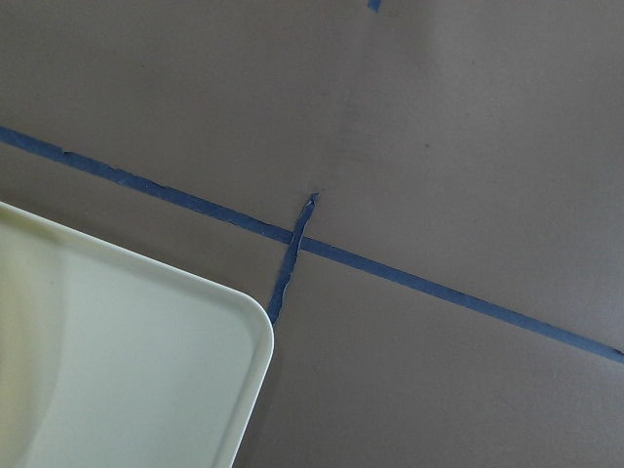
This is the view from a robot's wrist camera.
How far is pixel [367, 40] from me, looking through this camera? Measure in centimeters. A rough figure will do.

37 cm

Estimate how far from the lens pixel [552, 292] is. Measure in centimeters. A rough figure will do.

38 cm

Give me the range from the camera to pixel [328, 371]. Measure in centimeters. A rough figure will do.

32 cm

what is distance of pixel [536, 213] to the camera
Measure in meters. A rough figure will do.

0.38 m

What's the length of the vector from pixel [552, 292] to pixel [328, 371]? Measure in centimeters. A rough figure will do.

20 cm

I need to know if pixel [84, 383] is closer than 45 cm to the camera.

yes

